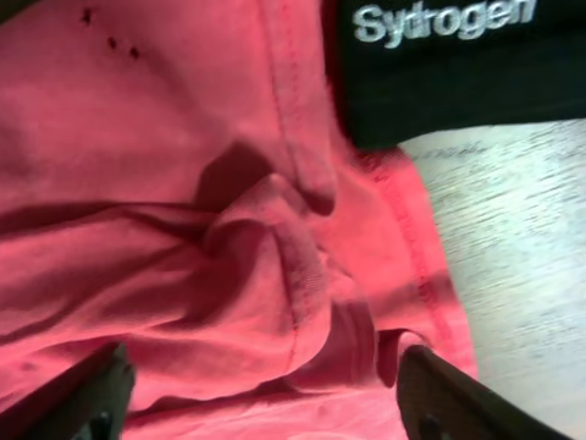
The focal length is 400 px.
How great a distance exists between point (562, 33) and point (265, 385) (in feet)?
0.63

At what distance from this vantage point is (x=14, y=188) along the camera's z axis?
0.419 feet

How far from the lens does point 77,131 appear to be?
124 millimetres

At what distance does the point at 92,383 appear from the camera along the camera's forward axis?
72mm

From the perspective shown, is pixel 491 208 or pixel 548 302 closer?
pixel 491 208

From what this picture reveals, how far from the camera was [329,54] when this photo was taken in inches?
4.66

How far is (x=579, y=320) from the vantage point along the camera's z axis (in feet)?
0.66

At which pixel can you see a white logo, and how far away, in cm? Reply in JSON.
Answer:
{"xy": [444, 22], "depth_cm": 11.4}

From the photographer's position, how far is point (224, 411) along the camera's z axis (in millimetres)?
221

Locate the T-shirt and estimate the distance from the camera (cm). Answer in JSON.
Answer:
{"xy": [267, 262], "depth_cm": 13.2}

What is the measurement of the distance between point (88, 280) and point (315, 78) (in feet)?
0.33

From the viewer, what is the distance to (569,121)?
141 mm

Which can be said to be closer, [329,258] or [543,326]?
[329,258]

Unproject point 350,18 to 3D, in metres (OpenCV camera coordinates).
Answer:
(0.016, -0.055, 0.109)

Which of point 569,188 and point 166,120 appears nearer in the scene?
point 166,120

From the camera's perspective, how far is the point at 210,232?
0.14 metres

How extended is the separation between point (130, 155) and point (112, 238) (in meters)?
0.03

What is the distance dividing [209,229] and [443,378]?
0.09m

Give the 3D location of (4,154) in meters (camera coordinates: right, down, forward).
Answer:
(-0.095, -0.022, 0.123)
